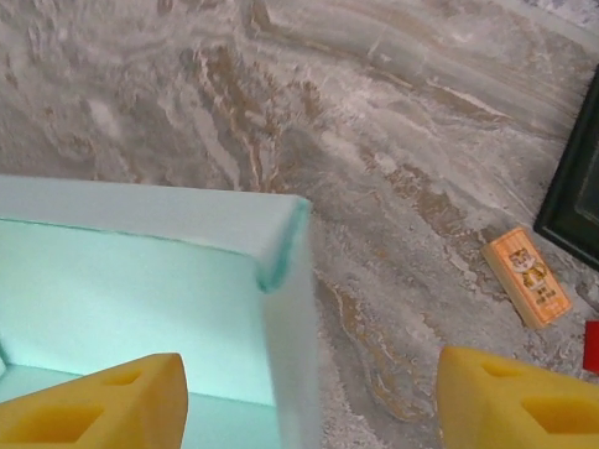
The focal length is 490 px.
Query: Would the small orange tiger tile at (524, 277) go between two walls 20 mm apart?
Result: Nope.
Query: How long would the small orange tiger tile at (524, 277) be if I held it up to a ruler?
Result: 2.4 in.
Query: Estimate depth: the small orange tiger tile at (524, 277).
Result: 12.1 in.
